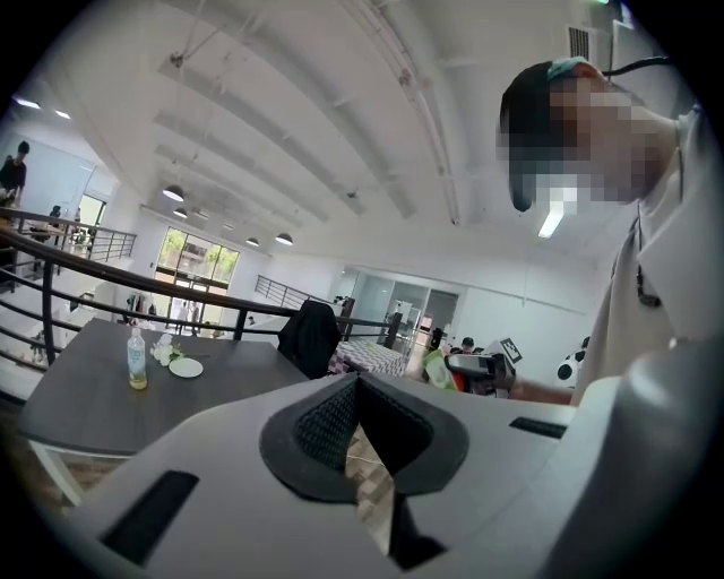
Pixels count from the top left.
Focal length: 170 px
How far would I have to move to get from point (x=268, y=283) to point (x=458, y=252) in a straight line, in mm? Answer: approx. 6476 millimeters
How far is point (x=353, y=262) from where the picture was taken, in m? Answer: approx. 4.512 meters
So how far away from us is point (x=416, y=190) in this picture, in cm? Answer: approx. 292.2 centimeters
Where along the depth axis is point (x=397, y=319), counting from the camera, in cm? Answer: approx. 340.6 centimeters
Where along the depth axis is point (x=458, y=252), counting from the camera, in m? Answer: approx. 3.072 meters
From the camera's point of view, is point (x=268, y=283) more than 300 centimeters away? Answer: yes
